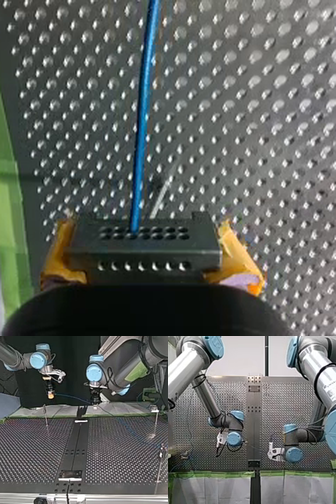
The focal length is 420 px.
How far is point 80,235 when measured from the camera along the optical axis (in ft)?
0.390

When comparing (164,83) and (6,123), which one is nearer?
(164,83)

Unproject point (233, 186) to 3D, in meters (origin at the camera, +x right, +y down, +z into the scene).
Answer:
(0.059, 0.017, 0.391)

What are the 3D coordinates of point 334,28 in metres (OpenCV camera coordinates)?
(0.123, -0.103, 0.327)

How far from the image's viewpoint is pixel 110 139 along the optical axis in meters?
0.395

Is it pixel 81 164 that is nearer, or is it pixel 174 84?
pixel 174 84

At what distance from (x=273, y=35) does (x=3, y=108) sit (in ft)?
0.829

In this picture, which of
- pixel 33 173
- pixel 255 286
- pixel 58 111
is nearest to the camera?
pixel 255 286

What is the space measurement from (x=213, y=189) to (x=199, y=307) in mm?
319

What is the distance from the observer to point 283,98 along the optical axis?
1.158ft

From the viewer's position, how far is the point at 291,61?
13.41 inches

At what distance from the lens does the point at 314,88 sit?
13.62 inches

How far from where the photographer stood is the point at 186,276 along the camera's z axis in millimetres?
114

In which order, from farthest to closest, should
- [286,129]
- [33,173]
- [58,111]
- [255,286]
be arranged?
[33,173]
[58,111]
[286,129]
[255,286]

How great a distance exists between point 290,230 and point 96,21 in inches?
10.04

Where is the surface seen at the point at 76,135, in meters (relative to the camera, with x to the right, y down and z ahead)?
(-0.087, -0.031, 0.398)

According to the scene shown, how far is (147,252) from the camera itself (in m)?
0.112

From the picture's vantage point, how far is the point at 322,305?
0.424 meters

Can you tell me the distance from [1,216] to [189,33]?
10.99 inches

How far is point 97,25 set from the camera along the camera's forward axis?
355 millimetres

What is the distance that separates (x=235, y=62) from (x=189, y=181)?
0.114 meters

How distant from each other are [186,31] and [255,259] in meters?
0.224

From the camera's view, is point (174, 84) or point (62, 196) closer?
point (174, 84)
